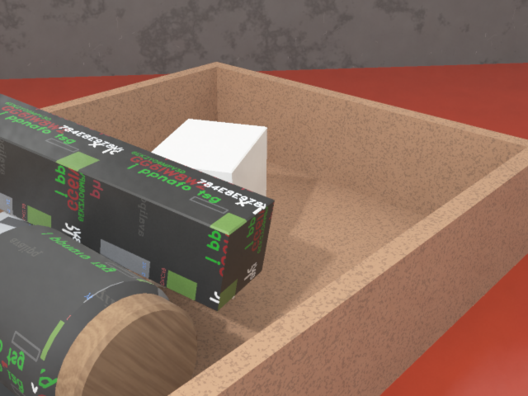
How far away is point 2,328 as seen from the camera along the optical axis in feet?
0.915

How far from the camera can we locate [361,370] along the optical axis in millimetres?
307

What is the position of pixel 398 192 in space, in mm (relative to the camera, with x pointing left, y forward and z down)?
(-100, 506, -4)

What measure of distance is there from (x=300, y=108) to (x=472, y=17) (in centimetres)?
43.3

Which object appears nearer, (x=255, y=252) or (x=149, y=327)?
(x=149, y=327)

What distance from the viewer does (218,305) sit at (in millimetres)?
315

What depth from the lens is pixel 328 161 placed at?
541 mm

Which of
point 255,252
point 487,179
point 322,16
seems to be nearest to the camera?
point 255,252

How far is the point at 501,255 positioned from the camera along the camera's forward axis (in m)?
0.413

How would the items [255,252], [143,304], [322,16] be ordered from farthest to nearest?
1. [322,16]
2. [255,252]
3. [143,304]

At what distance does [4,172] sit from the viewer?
354 millimetres

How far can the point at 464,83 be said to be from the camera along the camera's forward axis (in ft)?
2.676

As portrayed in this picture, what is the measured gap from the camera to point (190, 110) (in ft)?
1.910

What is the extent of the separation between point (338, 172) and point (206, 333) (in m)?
0.213

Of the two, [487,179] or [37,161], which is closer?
[37,161]

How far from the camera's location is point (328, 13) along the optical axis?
0.837 meters

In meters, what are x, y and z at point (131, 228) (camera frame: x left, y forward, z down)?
(0.063, 0.324, 0.014)

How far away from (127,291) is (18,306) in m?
0.045

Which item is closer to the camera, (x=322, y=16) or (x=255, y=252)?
(x=255, y=252)

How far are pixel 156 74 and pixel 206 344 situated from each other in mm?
538

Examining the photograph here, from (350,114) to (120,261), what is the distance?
242 mm

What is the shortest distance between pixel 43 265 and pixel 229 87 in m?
0.328

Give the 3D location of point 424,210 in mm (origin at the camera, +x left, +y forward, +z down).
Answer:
(-117, 496, 9)
